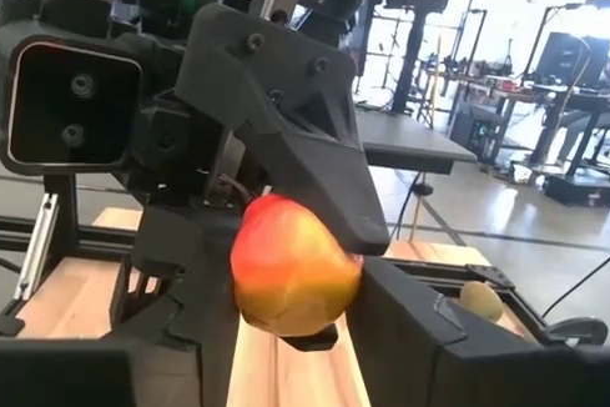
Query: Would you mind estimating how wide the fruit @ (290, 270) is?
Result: Probably around 2.9 cm.
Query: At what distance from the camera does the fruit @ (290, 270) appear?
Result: About 8.3 cm.
